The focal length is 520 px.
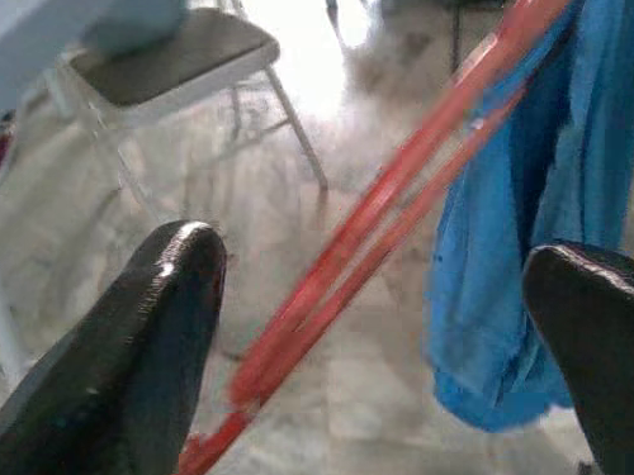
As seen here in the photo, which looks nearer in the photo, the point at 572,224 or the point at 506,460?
the point at 572,224

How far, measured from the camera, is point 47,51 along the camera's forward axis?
1.263 feet

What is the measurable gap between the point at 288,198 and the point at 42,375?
3.956 feet

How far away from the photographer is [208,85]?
0.95 meters

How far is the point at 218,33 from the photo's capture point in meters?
1.05

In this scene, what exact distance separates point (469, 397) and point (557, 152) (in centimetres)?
22.4

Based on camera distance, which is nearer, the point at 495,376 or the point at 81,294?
the point at 495,376

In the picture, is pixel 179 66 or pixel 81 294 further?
pixel 81 294

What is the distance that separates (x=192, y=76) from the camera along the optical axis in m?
0.93

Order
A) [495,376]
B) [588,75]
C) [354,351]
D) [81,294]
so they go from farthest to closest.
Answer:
[81,294]
[354,351]
[495,376]
[588,75]

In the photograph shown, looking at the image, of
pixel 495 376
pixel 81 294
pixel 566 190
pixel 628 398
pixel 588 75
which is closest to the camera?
pixel 628 398

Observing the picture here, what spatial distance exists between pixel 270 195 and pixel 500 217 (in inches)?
39.47

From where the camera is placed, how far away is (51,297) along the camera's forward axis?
3.777 ft

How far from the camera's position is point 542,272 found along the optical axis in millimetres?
96

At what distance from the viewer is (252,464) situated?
847 mm

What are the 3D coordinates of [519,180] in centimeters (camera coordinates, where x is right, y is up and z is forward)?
(12.1, 3.4, 30.0)

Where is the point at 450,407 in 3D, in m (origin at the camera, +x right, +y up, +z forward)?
(0.114, -0.144, 0.431)

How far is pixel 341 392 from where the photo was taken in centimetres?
90.7

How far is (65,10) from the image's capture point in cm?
40.6

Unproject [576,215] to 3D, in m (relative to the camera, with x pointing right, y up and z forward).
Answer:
(0.150, 0.012, 0.289)

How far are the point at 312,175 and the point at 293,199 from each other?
0.316 ft

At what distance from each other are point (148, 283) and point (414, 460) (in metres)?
0.84
